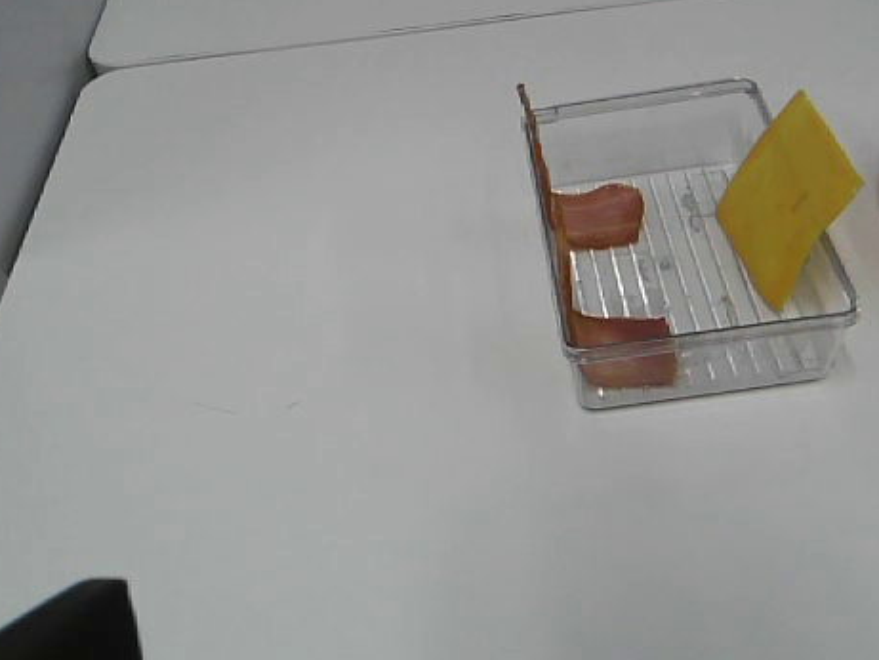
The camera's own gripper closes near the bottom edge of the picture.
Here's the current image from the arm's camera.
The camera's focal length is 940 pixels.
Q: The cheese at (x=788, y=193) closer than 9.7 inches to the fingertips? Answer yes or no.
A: No.
